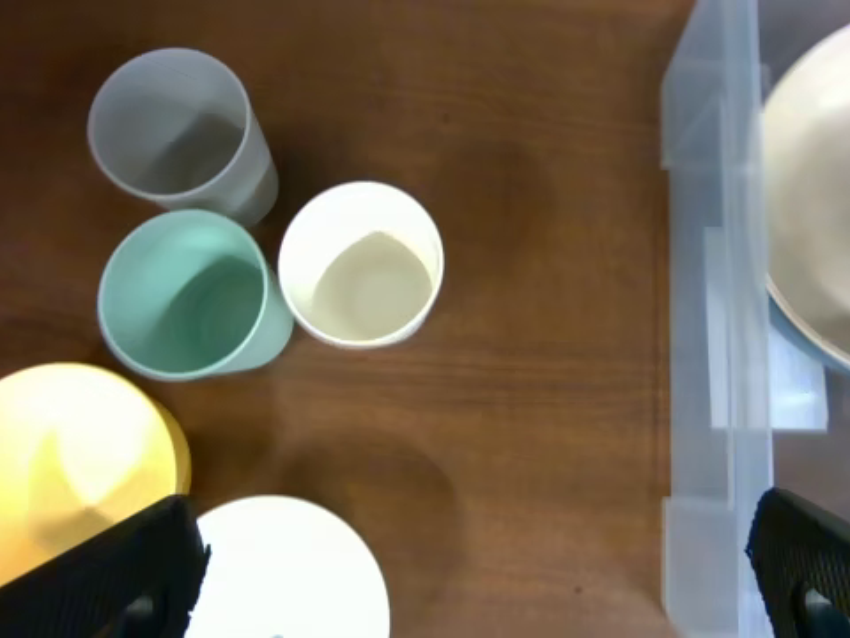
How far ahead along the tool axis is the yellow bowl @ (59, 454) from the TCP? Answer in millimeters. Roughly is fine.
183

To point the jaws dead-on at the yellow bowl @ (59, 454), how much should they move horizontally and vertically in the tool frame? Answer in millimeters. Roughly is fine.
left 239, down 136

